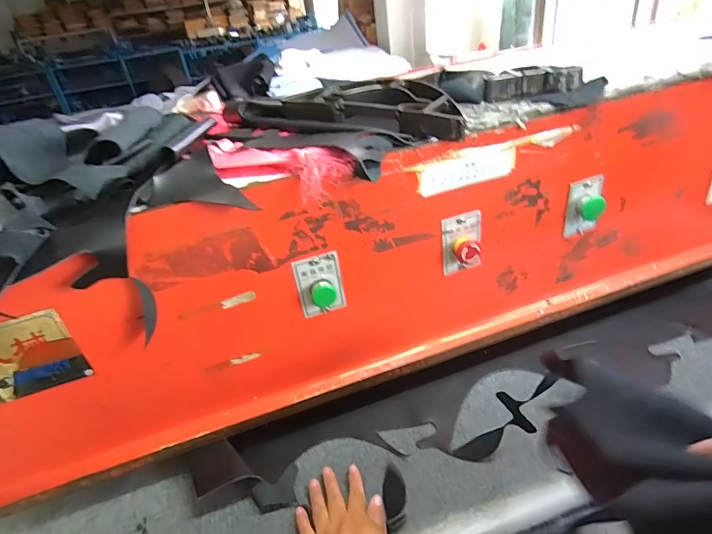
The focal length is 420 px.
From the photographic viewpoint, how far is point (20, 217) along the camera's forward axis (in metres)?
0.42

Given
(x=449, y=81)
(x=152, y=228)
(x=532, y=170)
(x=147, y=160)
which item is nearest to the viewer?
(x=152, y=228)

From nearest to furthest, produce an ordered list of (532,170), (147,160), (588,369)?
(588,369)
(147,160)
(532,170)

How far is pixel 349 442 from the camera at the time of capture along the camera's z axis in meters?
0.63

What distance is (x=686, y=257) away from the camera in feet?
2.59

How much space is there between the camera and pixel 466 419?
632mm

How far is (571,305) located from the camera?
73.0cm

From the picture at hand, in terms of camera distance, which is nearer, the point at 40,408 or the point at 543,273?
the point at 40,408

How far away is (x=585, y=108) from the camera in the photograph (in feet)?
1.89

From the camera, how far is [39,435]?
0.55 meters

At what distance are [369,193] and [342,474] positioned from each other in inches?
15.26

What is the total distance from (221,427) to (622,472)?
492 millimetres

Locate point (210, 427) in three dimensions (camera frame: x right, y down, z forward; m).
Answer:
(-0.208, 0.230, 0.601)

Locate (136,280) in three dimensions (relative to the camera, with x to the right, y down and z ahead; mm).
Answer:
(-247, 15, 474)

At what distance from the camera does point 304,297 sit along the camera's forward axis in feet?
1.86

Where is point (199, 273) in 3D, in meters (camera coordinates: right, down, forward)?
(-0.189, 0.008, 0.507)

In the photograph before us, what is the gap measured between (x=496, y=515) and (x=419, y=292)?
325 millimetres

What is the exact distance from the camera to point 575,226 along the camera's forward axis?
0.66 metres

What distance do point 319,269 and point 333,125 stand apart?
20.8cm

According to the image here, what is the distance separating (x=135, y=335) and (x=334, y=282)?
255 mm

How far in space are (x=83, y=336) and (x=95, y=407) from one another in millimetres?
110

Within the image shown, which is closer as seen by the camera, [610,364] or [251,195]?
[251,195]

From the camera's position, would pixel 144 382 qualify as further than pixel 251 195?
Yes
